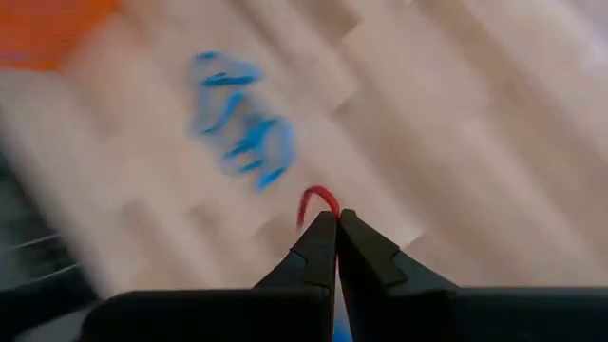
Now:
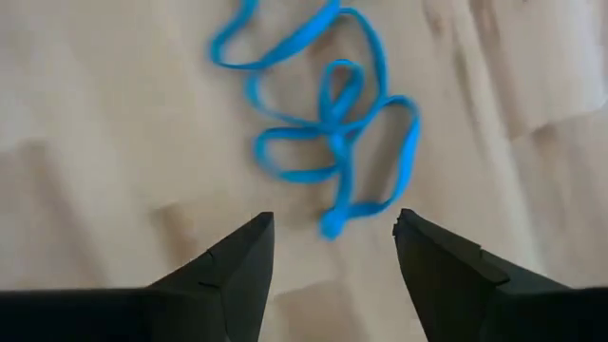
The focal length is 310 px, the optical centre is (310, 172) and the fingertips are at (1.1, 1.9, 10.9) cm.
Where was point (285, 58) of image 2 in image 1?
[223, 121]
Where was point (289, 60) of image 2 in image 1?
[227, 122]
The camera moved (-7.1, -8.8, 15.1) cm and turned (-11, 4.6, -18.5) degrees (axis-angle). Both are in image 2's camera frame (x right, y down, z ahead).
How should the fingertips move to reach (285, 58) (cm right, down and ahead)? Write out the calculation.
Match in image 1: (223, 121)
Lens distortion: small
Corrected for the turn = (223, 121) rotated by (11, -4.6, 18.5) degrees = (222, 24)
Parallax in x = 222 - 285 = -63 px
Pixels from centre = 222 - 310 = -88 px
Depth = (focal length * move right - pixels from centre * move ahead) / parallax = (310 * (-7.1) - (-88) * 15.1) / (-63) = (-2201 - (-1328.8)) / (-63) = -872.2 / (-63) = 13.8 cm
Right of the camera = (x - centre x) * depth / focal length = (285 - 310) * 13.8 / 310 = -1.1 cm
Down from the camera = (y - centre y) * depth / focal length = (58 - 172) * 13.8 / 310 = -5.1 cm
Offset = (right, down, depth) - fingertips = (-1.1, -5.1, 13.8) - (1.1, 1.9, 10.9) = (-2.2, -7.0, 2.9) cm
Would closing now pinch that exact spot? no
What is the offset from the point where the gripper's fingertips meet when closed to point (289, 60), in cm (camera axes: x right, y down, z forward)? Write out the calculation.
Match in image 1: (227, 122)
Lens distortion: small
Corrected for the turn = (227, 122) rotated by (11, -4.6, 18.5) degrees = (226, 26)
Parallax in x = 226 - 289 = -63 px
Pixels from centre = 226 - 310 = -84 px
Depth = (focal length * move right - pixels from centre * move ahead) / parallax = (310 * (-7.1) - (-84) * 15.1) / (-63) = (-2201 - (-1268.4)) / (-63) = -932.6 / (-63) = 14.8 cm
Right of the camera = (x - centre x) * depth / focal length = (289 - 310) * 14.8 / 310 = -1.0 cm
Down from the camera = (y - centre y) * depth / focal length = (60 - 172) * 14.8 / 310 = -5.3 cm
Offset = (right, down, depth) - fingertips = (-1.0, -5.3, 14.8) - (1.1, 1.9, 10.9) = (-2.1, -7.2, 3.9) cm
Would closing now pinch that exact spot? no
